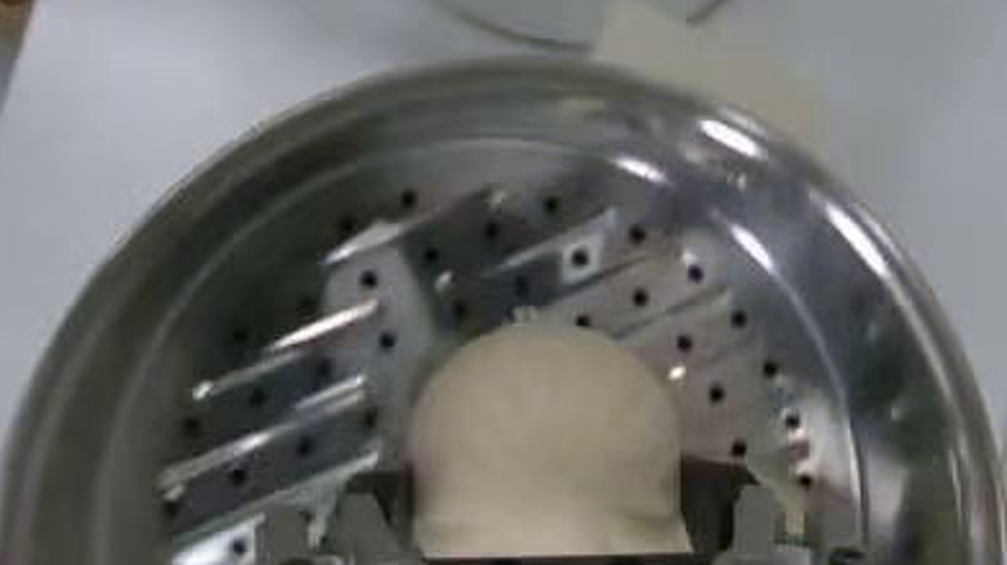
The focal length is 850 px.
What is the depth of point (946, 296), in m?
0.509
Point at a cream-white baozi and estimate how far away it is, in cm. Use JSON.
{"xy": [548, 430], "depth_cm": 21.5}
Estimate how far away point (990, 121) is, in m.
0.521
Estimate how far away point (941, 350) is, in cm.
26.3
